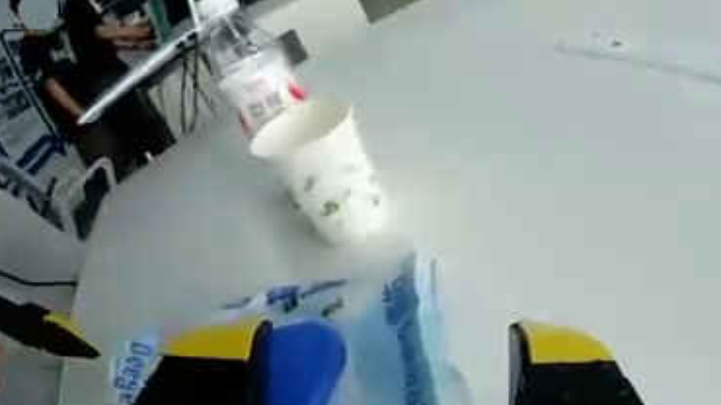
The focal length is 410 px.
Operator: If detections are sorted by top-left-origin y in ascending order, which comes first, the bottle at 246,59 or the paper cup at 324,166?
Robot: the bottle
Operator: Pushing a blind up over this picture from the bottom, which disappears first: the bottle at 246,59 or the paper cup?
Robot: the paper cup
